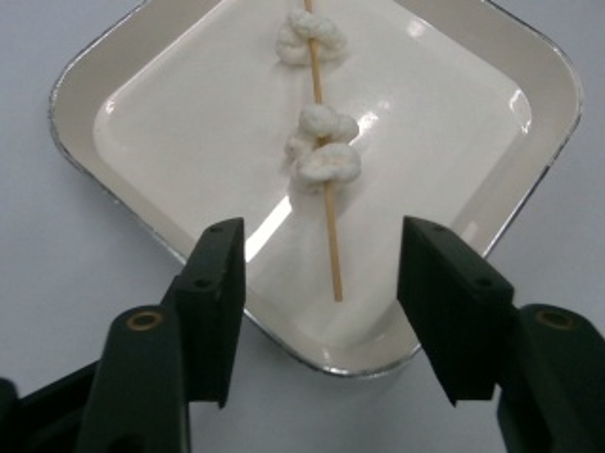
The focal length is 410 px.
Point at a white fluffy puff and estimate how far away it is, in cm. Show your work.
Pixel: (305, 25)
Endpoints: (281, 32), (343, 53)
Size in the image = √((343 - 281)² + (53 - 32)²) = 65 px
Actual size ≈ 2.7 cm
Distance from the camera = focal length · actual size / size in the image = 410 · 2.7 / 65 = 17.0 cm
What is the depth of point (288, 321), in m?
0.135
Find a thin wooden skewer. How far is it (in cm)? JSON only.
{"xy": [316, 80], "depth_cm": 15.8}
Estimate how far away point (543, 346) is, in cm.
6.1
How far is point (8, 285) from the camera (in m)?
0.137
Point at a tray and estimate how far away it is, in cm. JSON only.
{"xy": [178, 99], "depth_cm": 15.9}
